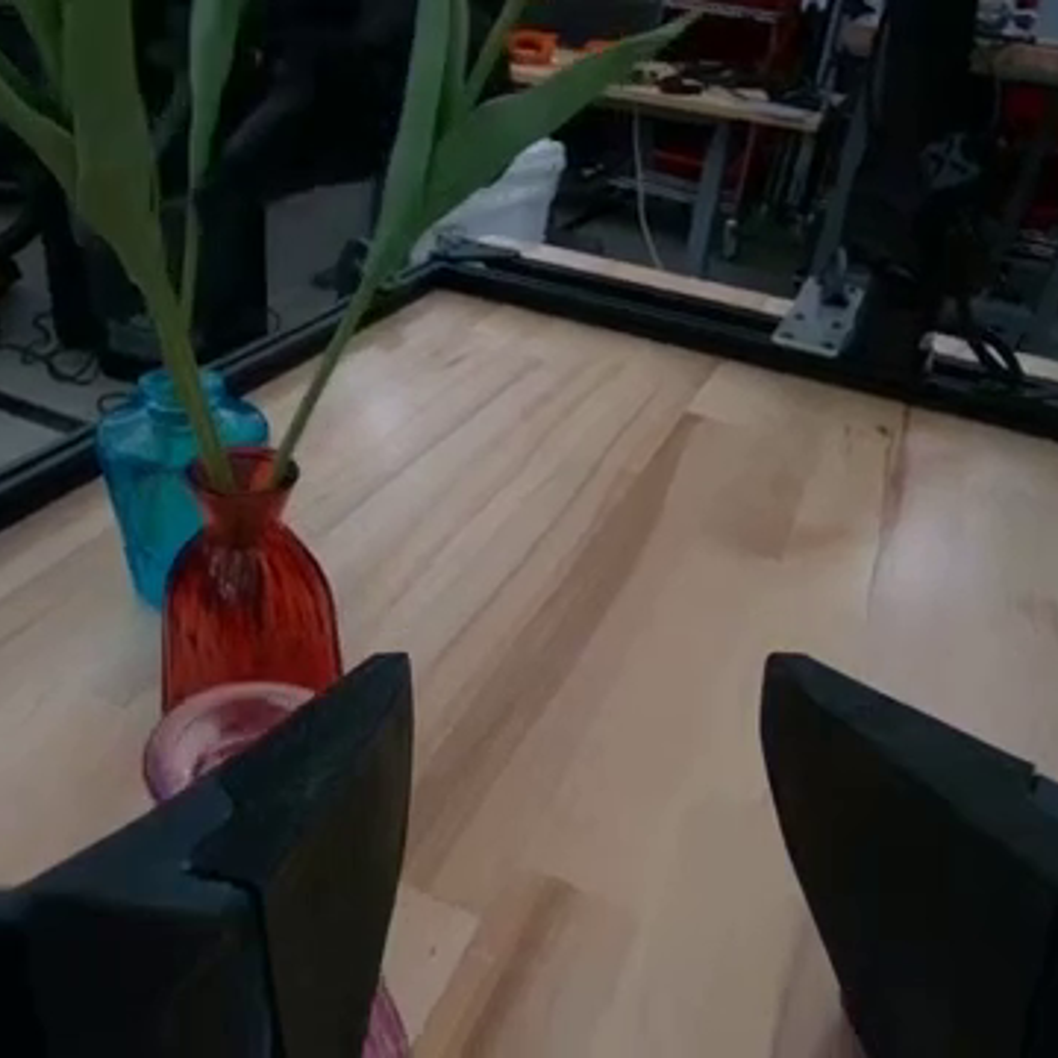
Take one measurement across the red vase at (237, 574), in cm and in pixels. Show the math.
Real span ≈ 5.1 cm
Edge pixels: (169, 582), (318, 565)
Span in pixels = √((318 − 169)² + (582 − 565)²) = 150 px
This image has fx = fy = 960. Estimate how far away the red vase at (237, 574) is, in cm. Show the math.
Depth = focal length × real span / span in pixels = 960 × 5.1 / 150 = 32.6 cm
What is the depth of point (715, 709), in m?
0.40
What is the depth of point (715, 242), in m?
3.35
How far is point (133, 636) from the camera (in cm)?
40.4
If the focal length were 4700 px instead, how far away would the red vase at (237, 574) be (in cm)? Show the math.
Depth = focal length × real span / span in pixels = 4700 × 5.1 / 150 = 159.8 cm
